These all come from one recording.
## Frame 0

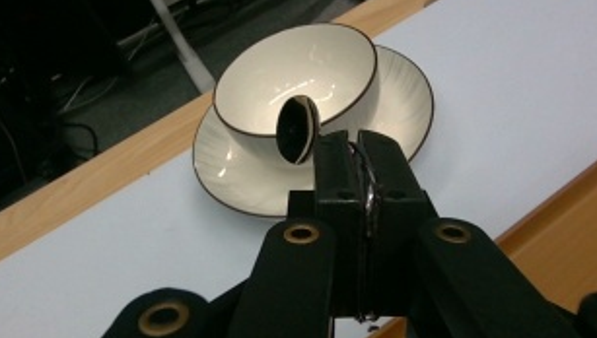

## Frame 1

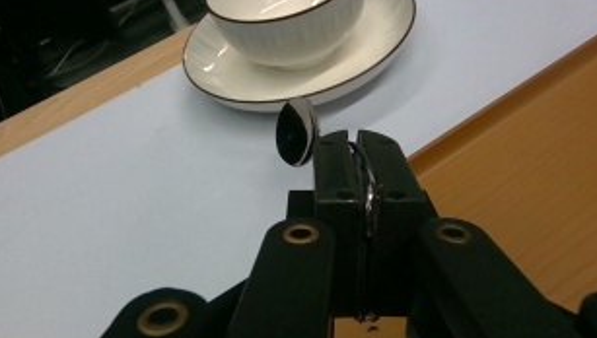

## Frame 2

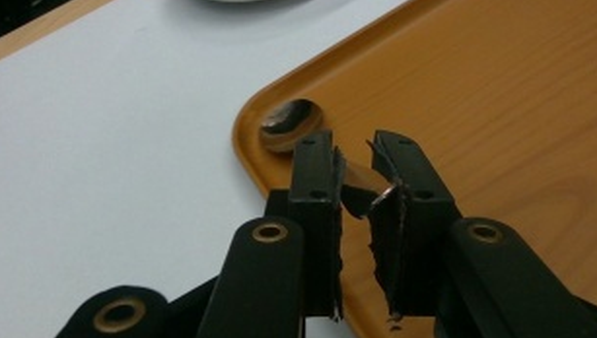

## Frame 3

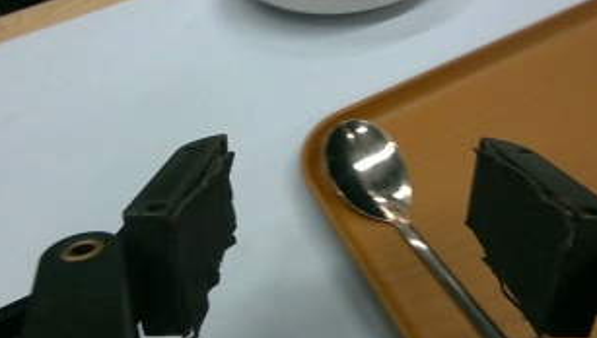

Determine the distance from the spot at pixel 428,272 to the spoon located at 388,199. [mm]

38 mm

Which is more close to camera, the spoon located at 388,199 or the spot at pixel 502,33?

The spoon located at 388,199

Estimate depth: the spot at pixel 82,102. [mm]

282 mm

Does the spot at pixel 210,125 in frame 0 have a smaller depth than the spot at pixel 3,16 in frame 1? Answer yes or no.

Yes

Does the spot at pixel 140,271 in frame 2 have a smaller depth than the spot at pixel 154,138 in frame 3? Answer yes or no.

Yes

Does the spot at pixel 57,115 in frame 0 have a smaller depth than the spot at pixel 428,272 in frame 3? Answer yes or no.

No

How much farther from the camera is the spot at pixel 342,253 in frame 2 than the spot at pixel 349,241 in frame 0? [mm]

99 mm

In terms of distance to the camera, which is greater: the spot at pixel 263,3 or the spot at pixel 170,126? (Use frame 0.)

The spot at pixel 263,3

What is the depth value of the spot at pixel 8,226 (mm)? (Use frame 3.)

226 mm

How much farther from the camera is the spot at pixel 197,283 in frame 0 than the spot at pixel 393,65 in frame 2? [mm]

45 mm

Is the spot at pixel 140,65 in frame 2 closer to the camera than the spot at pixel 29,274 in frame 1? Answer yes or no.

No

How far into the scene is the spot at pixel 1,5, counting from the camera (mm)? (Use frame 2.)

1513 mm

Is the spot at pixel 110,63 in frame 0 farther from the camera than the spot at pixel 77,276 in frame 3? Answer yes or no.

Yes

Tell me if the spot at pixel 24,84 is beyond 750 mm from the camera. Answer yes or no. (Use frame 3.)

No

